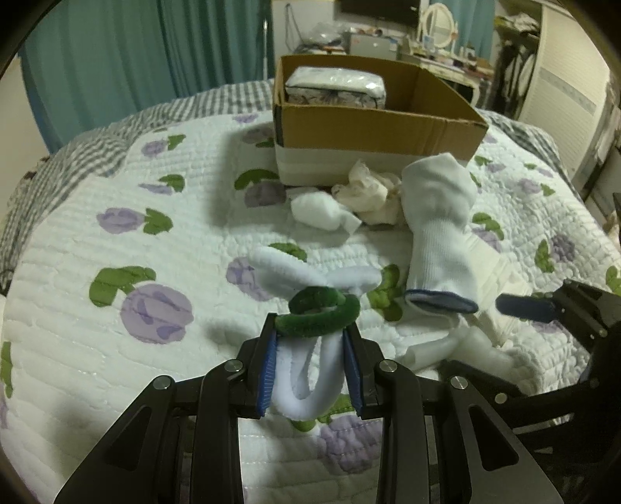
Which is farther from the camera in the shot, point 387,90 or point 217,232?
point 387,90

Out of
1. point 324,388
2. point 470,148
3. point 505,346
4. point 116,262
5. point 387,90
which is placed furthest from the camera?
point 387,90

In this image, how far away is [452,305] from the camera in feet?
0.508

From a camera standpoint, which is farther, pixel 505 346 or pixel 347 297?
pixel 505 346

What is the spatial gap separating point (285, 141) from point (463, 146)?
0.585 feet

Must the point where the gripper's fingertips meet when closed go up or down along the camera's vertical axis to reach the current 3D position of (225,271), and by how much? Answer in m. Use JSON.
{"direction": "up", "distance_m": 0.025}

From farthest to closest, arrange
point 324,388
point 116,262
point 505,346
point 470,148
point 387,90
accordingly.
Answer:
1. point 387,90
2. point 470,148
3. point 505,346
4. point 116,262
5. point 324,388

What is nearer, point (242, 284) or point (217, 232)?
point (242, 284)

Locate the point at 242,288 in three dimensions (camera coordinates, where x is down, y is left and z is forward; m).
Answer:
(0.022, 0.051, 0.182)

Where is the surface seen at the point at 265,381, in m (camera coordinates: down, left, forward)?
(0.042, 0.015, 0.075)

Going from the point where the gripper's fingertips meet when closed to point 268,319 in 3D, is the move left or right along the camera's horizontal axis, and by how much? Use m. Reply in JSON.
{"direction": "left", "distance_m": 0.018}

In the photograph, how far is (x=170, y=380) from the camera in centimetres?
6.6

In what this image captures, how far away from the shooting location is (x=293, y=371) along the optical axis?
0.101 metres

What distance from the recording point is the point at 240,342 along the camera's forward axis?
0.463 feet

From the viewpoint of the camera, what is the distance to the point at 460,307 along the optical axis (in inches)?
5.97

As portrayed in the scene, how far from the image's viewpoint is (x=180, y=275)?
0.497 feet

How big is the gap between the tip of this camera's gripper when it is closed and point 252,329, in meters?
0.051

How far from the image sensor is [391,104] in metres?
0.311

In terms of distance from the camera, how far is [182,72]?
4.466ft

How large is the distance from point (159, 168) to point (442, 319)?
0.365 metres

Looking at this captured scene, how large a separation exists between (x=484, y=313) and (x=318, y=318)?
15.8cm

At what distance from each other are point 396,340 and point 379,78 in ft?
0.735

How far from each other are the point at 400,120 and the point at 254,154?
7.55 inches

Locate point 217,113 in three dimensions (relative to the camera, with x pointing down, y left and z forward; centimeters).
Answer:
(-26.9, 16.5, 35.6)

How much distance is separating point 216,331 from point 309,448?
90 mm

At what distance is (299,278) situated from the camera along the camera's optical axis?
101mm

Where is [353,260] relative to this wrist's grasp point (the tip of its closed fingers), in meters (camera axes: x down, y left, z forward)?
(-0.035, -0.038, 0.065)
